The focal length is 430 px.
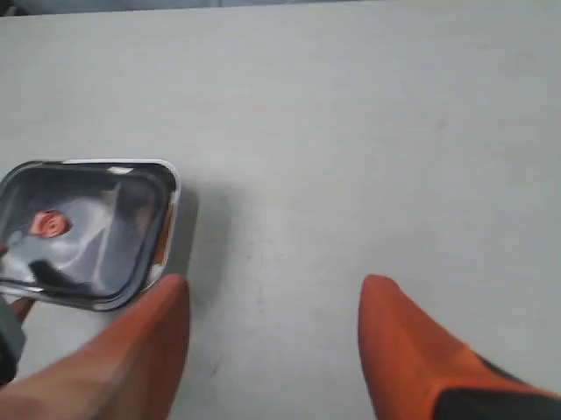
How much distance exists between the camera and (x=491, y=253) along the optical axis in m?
0.401

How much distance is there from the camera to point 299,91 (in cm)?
53.1

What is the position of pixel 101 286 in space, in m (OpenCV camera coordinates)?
(-0.172, 0.092, 0.422)

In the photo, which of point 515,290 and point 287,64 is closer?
point 515,290

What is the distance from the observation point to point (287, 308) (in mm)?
438

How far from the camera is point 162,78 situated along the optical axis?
0.606m

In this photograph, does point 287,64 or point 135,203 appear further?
point 287,64

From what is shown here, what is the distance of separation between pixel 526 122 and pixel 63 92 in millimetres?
617

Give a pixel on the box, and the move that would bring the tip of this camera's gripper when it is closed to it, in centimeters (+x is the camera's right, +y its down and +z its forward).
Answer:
[171, 187], offset (-11.1, -3.6, 32.7)

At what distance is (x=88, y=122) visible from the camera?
0.617 meters

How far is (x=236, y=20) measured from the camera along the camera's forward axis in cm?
60.7

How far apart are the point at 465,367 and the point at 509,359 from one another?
35.0 centimetres

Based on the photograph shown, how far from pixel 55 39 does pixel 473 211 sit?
676mm

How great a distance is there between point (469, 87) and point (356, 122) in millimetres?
124

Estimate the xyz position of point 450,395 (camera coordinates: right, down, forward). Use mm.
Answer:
(26, 31, 67)

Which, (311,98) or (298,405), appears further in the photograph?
(311,98)

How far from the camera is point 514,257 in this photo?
15.50 inches

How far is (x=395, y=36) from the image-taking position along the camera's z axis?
0.522 m
